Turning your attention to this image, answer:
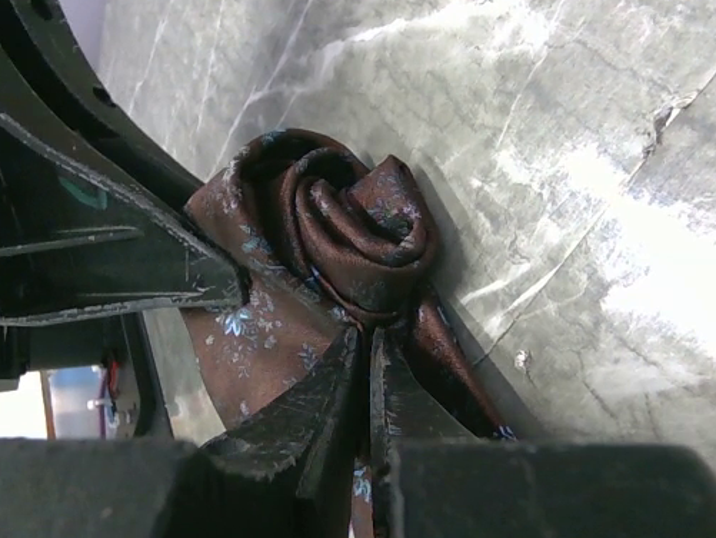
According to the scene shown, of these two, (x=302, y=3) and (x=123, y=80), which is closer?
(x=302, y=3)

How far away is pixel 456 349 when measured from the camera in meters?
0.132

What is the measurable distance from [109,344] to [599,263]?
1.322 ft

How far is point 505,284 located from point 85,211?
125mm

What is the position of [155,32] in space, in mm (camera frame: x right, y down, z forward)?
(-133, -155, 375)

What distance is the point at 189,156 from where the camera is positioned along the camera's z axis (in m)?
0.318

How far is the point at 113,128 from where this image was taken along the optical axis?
0.606ft

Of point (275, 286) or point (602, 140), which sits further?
point (275, 286)

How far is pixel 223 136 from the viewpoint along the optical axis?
272 millimetres

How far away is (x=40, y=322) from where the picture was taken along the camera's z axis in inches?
6.95

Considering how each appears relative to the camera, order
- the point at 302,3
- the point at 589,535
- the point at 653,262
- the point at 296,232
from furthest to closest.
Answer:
the point at 302,3 → the point at 296,232 → the point at 653,262 → the point at 589,535

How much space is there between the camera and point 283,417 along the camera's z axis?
88 mm

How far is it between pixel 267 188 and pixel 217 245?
2.5 cm

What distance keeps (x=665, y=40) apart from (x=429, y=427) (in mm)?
78

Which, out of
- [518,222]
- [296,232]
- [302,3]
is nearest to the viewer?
[518,222]

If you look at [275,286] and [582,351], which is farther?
[275,286]

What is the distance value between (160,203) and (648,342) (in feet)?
0.439

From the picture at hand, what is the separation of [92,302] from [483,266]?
0.403ft

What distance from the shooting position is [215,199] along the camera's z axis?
0.158 m

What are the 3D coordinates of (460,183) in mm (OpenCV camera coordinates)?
(26, -21, 138)

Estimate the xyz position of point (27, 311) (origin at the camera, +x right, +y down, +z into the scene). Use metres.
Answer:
(-0.103, 0.013, 0.180)

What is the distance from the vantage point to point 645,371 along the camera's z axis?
9.9 cm

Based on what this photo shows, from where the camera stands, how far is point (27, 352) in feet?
1.318
